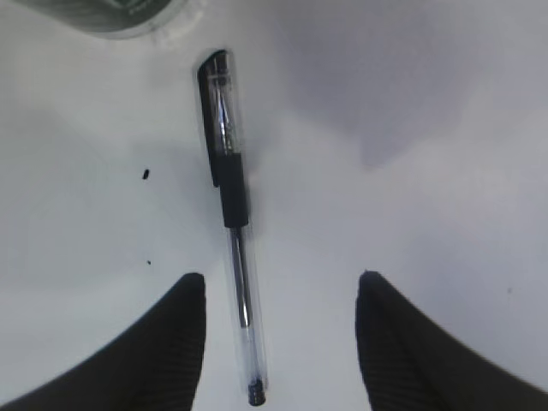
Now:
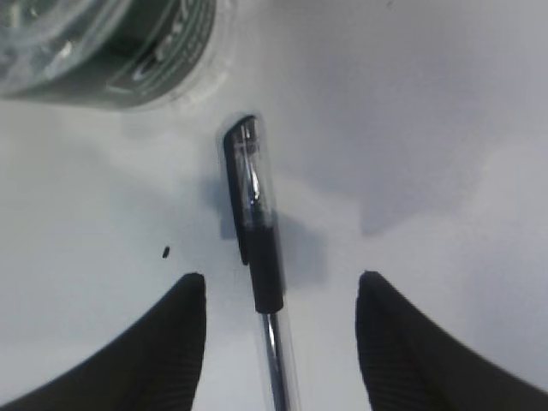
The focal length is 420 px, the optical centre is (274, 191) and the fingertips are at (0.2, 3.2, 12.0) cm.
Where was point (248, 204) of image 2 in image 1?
[219, 131]
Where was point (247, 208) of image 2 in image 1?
[218, 134]
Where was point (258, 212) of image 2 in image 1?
[228, 139]
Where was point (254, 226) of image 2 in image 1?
[224, 151]
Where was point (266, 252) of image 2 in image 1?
[234, 174]
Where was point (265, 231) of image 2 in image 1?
[233, 156]
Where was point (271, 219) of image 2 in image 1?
[239, 146]
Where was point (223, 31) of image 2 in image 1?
out of view
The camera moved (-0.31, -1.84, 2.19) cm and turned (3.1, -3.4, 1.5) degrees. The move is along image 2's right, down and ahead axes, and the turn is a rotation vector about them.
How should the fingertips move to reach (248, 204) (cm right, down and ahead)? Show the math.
In image 1: (219, 131)
Lens distortion: small
Corrected for the turn = (219, 131) rotated by (-3.1, 3.4, -1.5) degrees = (243, 155)
Parallax in y = 155 - 204 = -49 px
Pixels from centre = 155 - 191 = -36 px
Depth = (focal length · move down - pixels from centre · move ahead) / parallax = (420 · (-1.84) - (-36) · 2.19) / (-49) = (-772.8 - (-78.84)) / (-49) = -693.96 / (-49) = 14.2 cm
Right of the camera = (x - centre x) · depth / focal length = (248 - 274) · 14.2 / 420 = -0.9 cm
Down from the camera = (y - centre y) · depth / focal length = (204 - 191) · 14.2 / 420 = 0.4 cm
From the fingertips = (right, down, depth) - fingertips = (-0.9, 0.4, 14.2) - (0.2, 3.2, 12.0) = (-1.1, -2.8, 2.2) cm
Between the fingers? no
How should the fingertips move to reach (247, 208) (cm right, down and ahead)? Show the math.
In image 1: (218, 134)
Lens distortion: small
Corrected for the turn = (218, 134) rotated by (-3.1, 3.4, -1.5) degrees = (242, 158)
Parallax in y = 158 - 208 = -50 px
Pixels from centre = 158 - 191 = -33 px
Depth = (focal length · move down - pixels from centre · move ahead) / parallax = (420 · (-1.84) - (-33) · 2.19) / (-50) = (-772.8 - (-72.27)) / (-50) = -700.53 / (-50) = 14.0 cm
Right of the camera = (x - centre x) · depth / focal length = (247 - 274) · 14.0 / 420 = -0.9 cm
Down from the camera = (y - centre y) · depth / focal length = (208 - 191) · 14.0 / 420 = 0.6 cm
From the fingertips = (right, down, depth) - fingertips = (-0.9, 0.6, 14.0) - (0.2, 3.2, 12.0) = (-1.1, -2.6, 2.0) cm
Between the fingers? no
